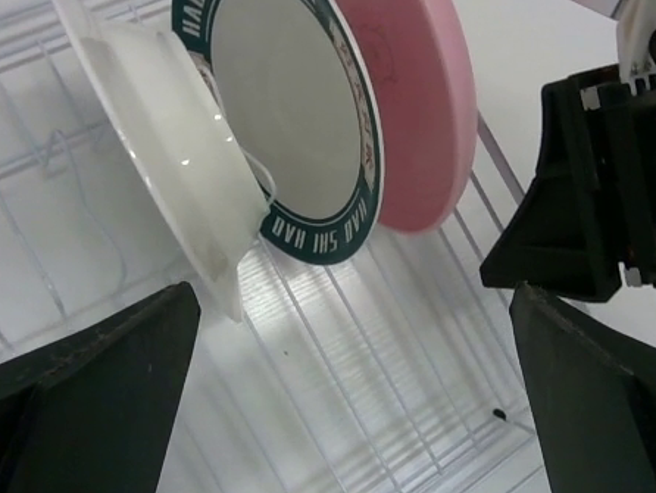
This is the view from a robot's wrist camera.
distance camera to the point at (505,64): 0.442 m
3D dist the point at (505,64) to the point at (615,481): 0.412 m
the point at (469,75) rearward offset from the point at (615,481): 0.143 m
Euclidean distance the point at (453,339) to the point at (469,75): 0.230 m
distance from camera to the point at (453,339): 0.410 m
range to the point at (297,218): 0.326 m
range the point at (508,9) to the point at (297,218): 0.269 m
